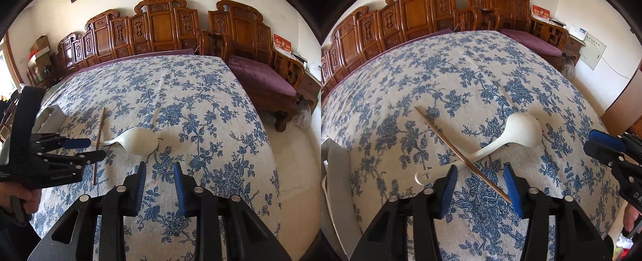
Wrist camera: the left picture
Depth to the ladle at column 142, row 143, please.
0.187 m
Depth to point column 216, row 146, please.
0.184 m
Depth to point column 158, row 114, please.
0.249 m
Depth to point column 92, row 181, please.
0.173 m
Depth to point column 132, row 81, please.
0.368 m
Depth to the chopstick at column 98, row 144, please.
0.218 m
